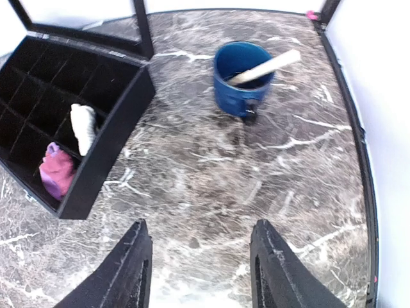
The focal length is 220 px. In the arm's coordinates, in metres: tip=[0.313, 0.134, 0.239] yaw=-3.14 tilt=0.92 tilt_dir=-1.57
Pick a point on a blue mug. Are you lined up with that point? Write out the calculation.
Blue mug: pixel (229, 96)
Where the gripper would land if lowered vertically: (201, 226)
Offset right in the image ≈ 0.037 m
Offset up in the image ≈ 0.166 m
Image right, in the arm's axes = (cos(yaw), sin(yaw)) = (cos(-3.14), sin(-3.14)) = (-1.000, -0.002)
Image up, in the arm's axes = (-sin(yaw), cos(yaw)) = (0.002, -1.000)
Move = offset right × image right + offset up × image up = 0.037 × (-1.000, -0.002) + 0.166 × (0.002, -1.000) = (-0.037, -0.166) m
Goal = tip + move = (0.313, 0.134) + (-0.037, -0.166) = (0.276, -0.032) m
Distance to move = √((-0.037)² + (-0.166)²) = 0.170 m
Lined up (within 0.02 m)? 0.170 ≥ 0.02, so no
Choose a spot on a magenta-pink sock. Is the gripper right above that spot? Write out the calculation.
Magenta-pink sock: pixel (56, 170)
Where the gripper would land if lowered vertically: (201, 226)
Offset right in the image ≈ -0.212 m
Offset up in the image ≈ 0.064 m
Image right, in the arm's axes = (cos(yaw), sin(yaw)) = (cos(-3.14), sin(-3.14)) = (-1.000, -0.002)
Image up, in the arm's axes = (-sin(yaw), cos(yaw)) = (0.002, -1.000)
Move = offset right × image right + offset up × image up = -0.212 × (-1.000, -0.002) + 0.064 × (0.002, -1.000) = (0.212, -0.064) m
Goal = tip + move = (0.313, 0.134) + (0.212, -0.064) = (0.525, 0.070) m
Distance to move = √(0.212² + (-0.064)²) = 0.221 m
Lined up (within 0.02 m)? 0.221 ≥ 0.02, so no
